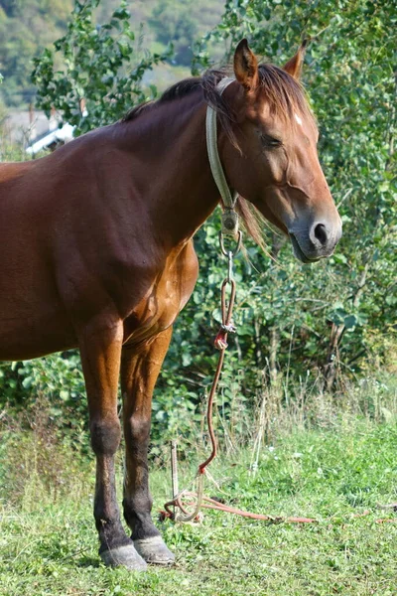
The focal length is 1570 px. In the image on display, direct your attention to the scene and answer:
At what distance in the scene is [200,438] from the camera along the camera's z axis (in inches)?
572

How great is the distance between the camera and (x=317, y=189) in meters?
6.72

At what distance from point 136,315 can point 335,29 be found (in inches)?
329

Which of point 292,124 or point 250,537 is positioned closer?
point 292,124

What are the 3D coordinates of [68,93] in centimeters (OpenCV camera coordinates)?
(-135, -212, 1641)

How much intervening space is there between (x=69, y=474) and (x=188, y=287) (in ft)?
21.3

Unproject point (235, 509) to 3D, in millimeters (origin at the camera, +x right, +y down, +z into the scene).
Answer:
(218, 1236, 9227)

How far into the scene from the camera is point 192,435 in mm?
15164

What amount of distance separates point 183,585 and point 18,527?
1.89 meters

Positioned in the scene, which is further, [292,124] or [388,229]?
[388,229]

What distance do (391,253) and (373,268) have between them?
522 mm

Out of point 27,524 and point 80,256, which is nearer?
point 80,256

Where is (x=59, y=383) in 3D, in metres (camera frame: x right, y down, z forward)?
(-1.30, 0.80, 14.71)

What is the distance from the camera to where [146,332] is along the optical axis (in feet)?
25.2

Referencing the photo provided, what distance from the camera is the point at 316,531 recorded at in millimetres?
8398

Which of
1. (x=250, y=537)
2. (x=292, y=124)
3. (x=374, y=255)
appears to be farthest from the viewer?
(x=374, y=255)

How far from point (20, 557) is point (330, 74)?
923cm

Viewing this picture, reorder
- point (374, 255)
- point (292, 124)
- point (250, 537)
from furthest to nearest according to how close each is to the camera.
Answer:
point (374, 255)
point (250, 537)
point (292, 124)

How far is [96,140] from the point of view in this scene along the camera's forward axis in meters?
7.87

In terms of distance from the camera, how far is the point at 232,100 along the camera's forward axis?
23.2ft

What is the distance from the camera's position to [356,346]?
17453 mm

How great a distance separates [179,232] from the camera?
7496 mm

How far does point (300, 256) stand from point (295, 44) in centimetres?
921
